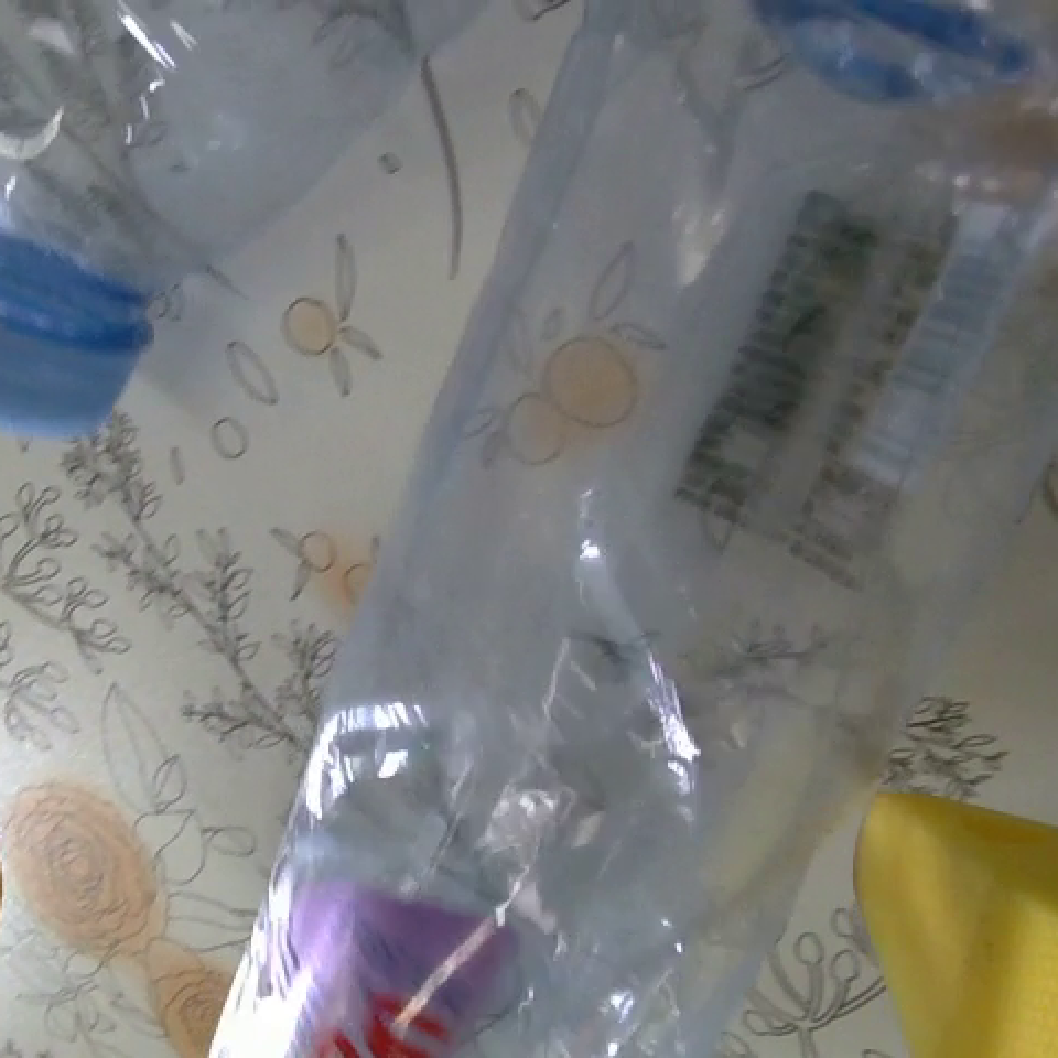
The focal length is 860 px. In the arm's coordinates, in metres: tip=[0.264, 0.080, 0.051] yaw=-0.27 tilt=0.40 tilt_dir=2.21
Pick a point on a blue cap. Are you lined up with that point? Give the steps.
Blue cap: pixel (9, 331)
Spot straight below the gripper: (490, 716)
Offset right in the picture ≈ -0.052 m
Offset up in the picture ≈ 0.056 m
Picture right, in the arm's axes = (cos(yaw), sin(yaw)) = (cos(-0.27), sin(-0.27)) = (0.964, -0.267)
Picture up, in the arm's axes = (-sin(yaw), cos(yaw)) = (0.267, 0.964)
Move = offset right × picture right + offset up × picture up = -0.052 × (0.964, -0.267) + 0.056 × (0.267, 0.964) = (-0.035, 0.068) m
Goal = tip + move = (0.264, 0.080) + (-0.035, 0.068) = (0.229, 0.148) m
Length of the move = √((-0.035)² + 0.068²) = 0.076 m
Lined up (within 0.02 m)? 0.076 ≥ 0.02, so no
